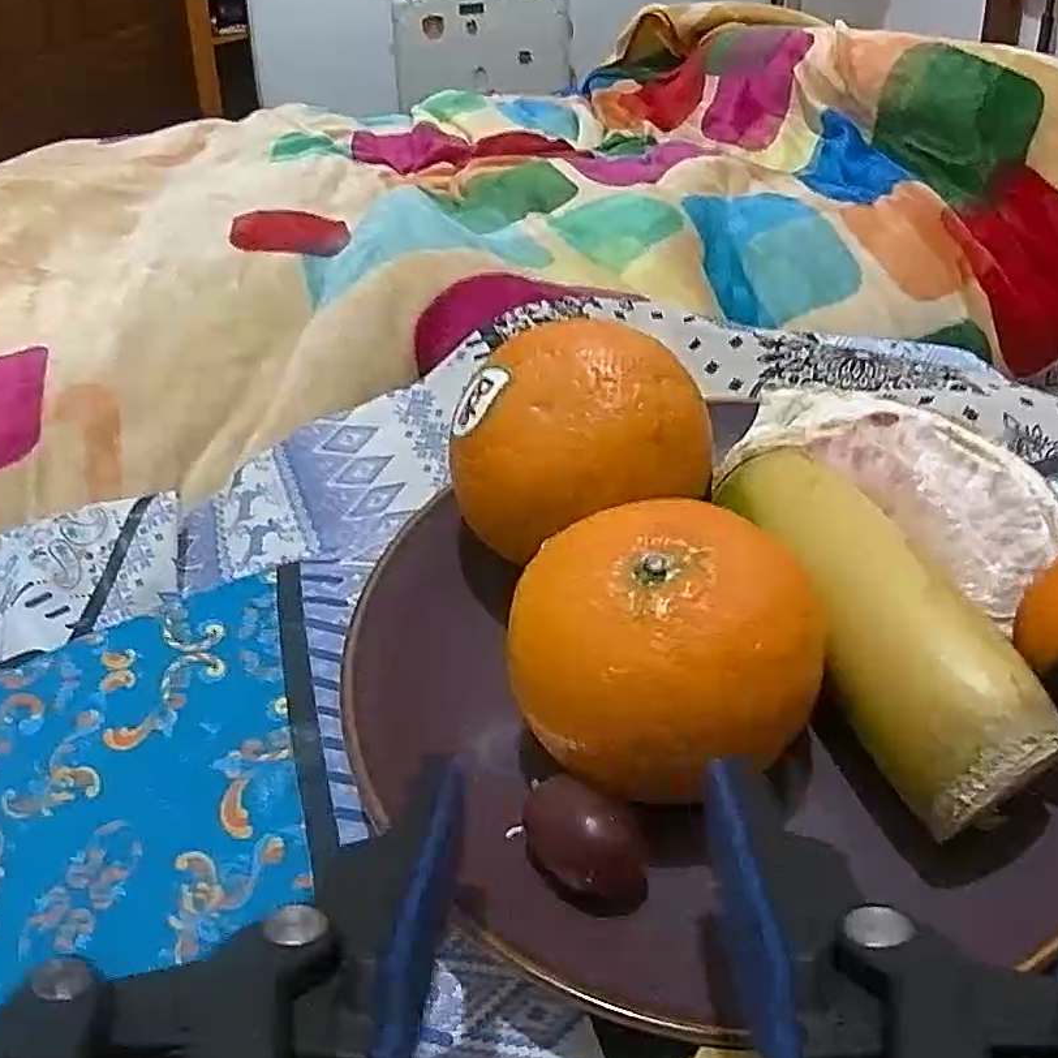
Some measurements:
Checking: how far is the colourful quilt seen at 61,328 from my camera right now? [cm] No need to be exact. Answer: About 39 cm.
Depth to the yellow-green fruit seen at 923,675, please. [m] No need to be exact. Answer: The depth is 0.15 m.
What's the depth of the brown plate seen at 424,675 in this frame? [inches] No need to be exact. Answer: The depth is 7 in.
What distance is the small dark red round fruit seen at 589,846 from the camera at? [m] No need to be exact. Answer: Looks like 0.14 m.
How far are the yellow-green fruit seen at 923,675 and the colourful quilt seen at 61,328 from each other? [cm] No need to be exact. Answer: About 48 cm apart.
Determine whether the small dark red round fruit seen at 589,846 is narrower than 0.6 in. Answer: Nope.
